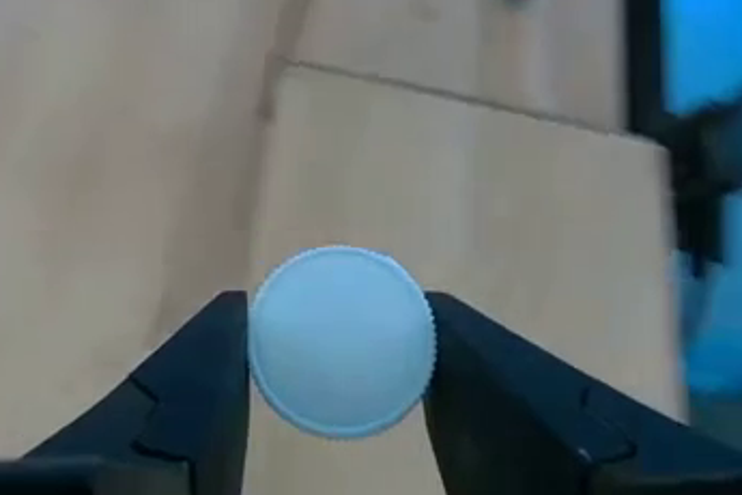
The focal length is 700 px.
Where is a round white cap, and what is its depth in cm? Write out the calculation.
Position in the image: (343, 332)
Opposite edges: (341, 246), (341, 435)
Size in pixels = 435 - 246 = 189 px
Physical size ≈ 2.6 cm
Distance from the camera = focal length * physical size / size in pixels = 700 * 2.6 / 189 = 9.6 cm
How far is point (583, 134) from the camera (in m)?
0.345
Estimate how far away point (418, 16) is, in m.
0.411
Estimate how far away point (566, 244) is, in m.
0.322
